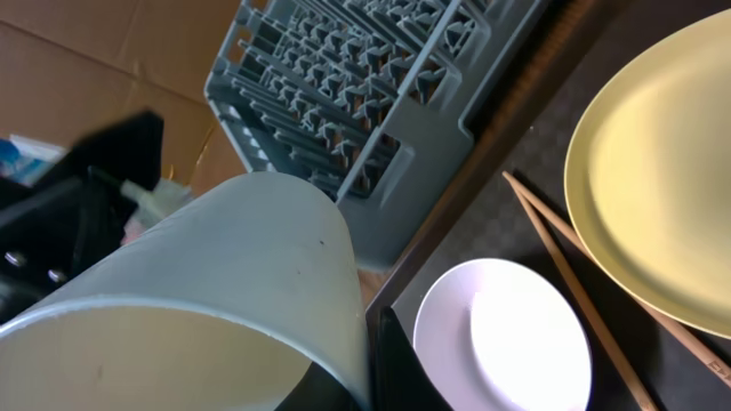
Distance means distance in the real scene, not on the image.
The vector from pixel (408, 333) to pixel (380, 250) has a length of 8 cm.
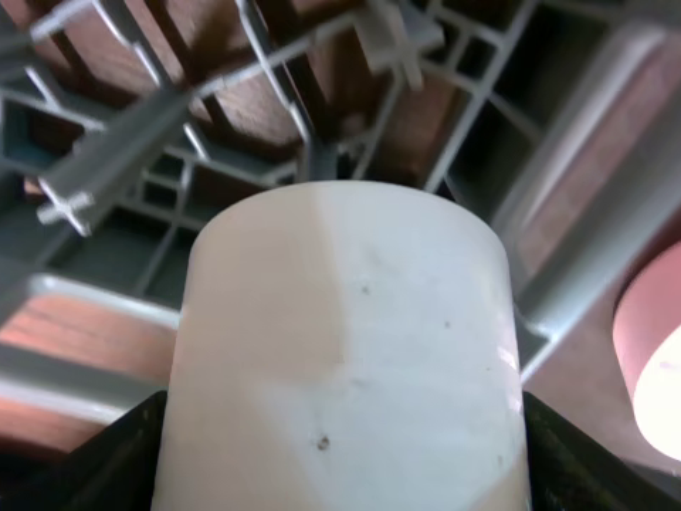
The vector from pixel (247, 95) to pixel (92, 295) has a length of 9 cm.
